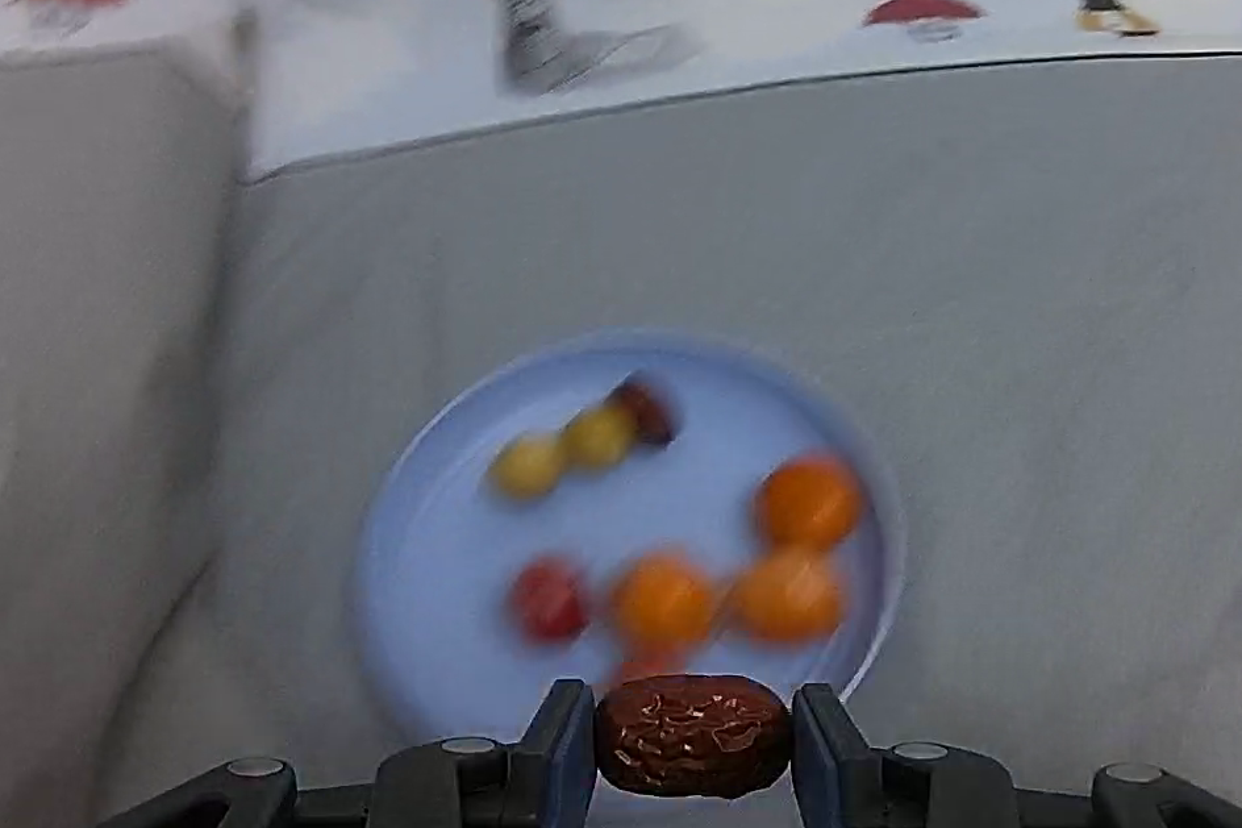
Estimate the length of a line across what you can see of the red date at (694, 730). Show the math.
Real span ≈ 1.8 cm
Endpoints: (692, 797), (696, 676)
Span in pixels = sqrt((696 - 692)^2 + (797 - 676)^2) = 121 px
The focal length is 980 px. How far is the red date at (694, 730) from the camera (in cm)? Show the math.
Depth = focal length * real span / span in pixels = 980 * 1.8 / 121 = 14.6 cm
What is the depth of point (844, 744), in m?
0.118
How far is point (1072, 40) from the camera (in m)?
0.564
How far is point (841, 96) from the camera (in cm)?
54.0
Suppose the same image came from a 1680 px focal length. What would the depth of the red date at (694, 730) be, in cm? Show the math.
Depth = focal length * real span / span in pixels = 1680 * 1.8 / 121 = 25.0 cm
